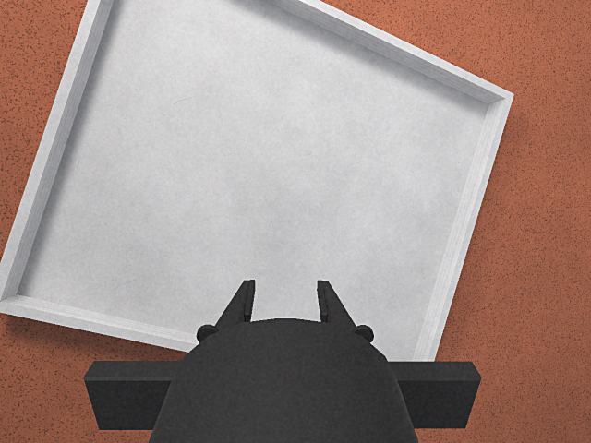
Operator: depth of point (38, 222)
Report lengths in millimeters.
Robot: 210 millimetres
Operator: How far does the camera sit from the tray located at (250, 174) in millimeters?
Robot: 240 millimetres
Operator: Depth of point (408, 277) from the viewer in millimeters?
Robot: 270 millimetres
